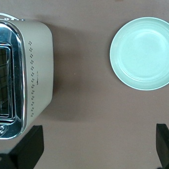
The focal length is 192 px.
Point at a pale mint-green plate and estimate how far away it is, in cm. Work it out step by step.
Position in the image: (146, 53)
Opposite edges: (147, 17), (147, 90)
Span in pixels = 90 − 17 = 73 px
Actual span ≈ 19.9 cm
Distance = focal length × actual span ÷ span in pixels = 192 × 19.9 ÷ 73 = 52.3 cm
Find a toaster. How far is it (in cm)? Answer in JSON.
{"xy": [34, 69], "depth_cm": 41.1}
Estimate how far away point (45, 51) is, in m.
0.469
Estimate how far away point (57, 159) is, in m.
0.598
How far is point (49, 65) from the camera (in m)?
0.494
